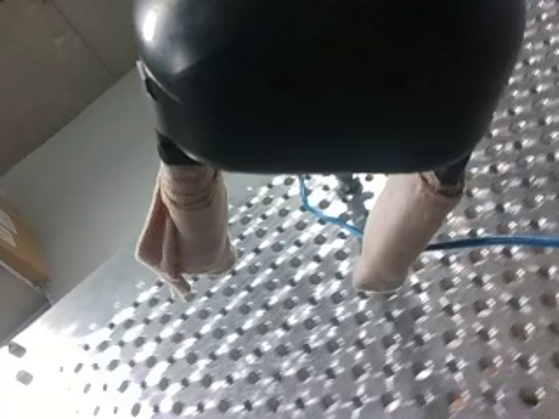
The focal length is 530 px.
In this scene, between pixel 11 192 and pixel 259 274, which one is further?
pixel 11 192

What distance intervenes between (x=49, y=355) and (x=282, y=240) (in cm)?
17.5

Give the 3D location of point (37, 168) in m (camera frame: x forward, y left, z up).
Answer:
(2.235, 1.021, 0.173)

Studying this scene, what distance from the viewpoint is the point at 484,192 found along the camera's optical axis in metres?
0.287

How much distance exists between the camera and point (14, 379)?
34.9 centimetres

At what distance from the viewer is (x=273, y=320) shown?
29.1 cm

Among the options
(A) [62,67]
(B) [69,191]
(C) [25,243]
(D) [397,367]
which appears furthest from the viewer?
(A) [62,67]

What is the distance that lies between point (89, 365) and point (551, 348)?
0.257 m

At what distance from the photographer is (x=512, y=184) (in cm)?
28.3

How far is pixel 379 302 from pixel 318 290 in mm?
37

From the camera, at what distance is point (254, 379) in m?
0.271

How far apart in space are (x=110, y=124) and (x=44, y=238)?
1.969 ft

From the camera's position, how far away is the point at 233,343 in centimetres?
29.2

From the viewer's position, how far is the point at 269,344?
0.282m

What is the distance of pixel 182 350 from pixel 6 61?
2.290 meters

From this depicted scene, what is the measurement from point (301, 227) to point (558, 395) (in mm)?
167

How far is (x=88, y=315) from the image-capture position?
0.361m

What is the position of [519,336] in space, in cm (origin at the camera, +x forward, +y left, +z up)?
(23.0, -10.3, -5.5)

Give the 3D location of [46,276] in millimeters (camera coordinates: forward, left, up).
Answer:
(1577, 698, -202)

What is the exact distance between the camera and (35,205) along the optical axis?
2.025m

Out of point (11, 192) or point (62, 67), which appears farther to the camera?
point (62, 67)

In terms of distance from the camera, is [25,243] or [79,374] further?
[25,243]

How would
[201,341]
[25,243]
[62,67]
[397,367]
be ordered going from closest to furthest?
[397,367] < [201,341] < [25,243] < [62,67]
